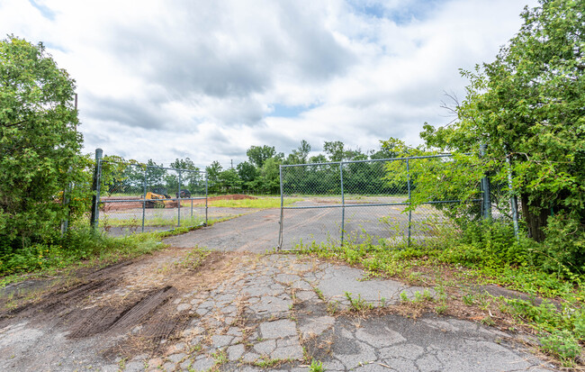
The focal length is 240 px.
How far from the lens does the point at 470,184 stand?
4.83 metres

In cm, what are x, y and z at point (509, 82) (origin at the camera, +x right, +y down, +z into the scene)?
(368, -175, 409)

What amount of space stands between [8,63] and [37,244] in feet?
11.0

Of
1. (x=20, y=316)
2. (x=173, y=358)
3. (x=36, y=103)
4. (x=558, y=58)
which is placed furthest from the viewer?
(x=36, y=103)

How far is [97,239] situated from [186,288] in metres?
3.59

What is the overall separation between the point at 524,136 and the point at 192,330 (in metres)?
5.61

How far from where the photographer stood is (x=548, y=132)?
353 cm

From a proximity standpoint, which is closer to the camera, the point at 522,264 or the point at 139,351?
the point at 139,351

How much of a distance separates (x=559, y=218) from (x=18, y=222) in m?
9.10

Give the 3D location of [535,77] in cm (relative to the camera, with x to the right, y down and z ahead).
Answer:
(395, -177, 391)

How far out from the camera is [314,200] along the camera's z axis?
592 centimetres

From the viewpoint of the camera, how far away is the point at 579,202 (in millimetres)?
3414

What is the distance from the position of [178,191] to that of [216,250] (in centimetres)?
343

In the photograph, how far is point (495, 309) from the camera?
9.54 ft

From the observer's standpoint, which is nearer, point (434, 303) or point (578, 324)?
point (578, 324)

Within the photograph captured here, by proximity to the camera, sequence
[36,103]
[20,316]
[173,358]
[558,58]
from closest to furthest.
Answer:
[173,358] → [20,316] → [558,58] → [36,103]

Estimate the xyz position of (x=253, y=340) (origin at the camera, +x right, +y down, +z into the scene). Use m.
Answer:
(-0.40, 1.56, 2.45)

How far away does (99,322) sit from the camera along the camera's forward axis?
2807 millimetres

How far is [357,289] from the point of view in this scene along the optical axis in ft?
11.9

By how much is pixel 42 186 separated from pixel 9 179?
54 centimetres

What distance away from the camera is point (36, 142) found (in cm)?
456

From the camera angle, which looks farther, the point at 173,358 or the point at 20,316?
the point at 20,316

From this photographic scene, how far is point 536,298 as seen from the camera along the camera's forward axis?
126 inches
